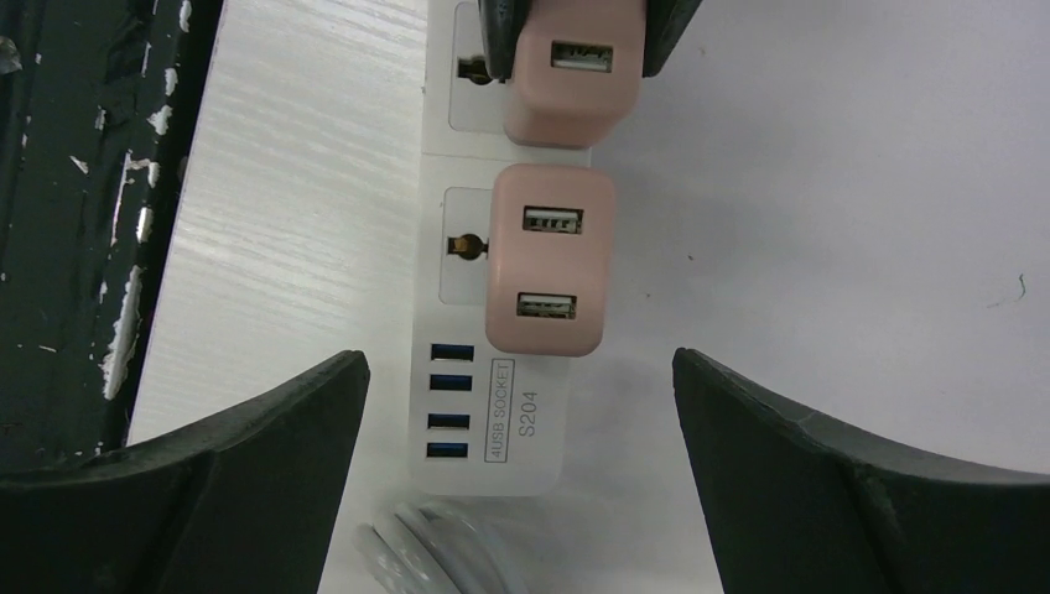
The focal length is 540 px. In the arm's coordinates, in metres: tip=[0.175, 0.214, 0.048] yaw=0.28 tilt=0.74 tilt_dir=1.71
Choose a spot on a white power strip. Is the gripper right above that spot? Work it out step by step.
White power strip: at (490, 395)
Where the gripper would land: (515, 356)
Error right in the image: about -0.006 m
Error up in the image: about -0.012 m
Image right, in the arm's axes = (cos(yaw), sin(yaw)) = (cos(0.28), sin(0.28)) = (0.961, 0.276)
Image up, in the arm's axes = (-sin(yaw), cos(yaw)) = (-0.276, 0.961)
Move = error right * image right + error up * image up = -0.006 * (0.961, 0.276) + (-0.012) * (-0.276, 0.961) = (-0.002, -0.013) m
Goal = tip + move = (0.175, 0.214) + (-0.002, -0.013) = (0.173, 0.201) m
Length of the move = sqrt((-0.002)^2 + (-0.013)^2) = 0.013 m
Lined up (within 0.02 m)? 0.013 < 0.02, so yes
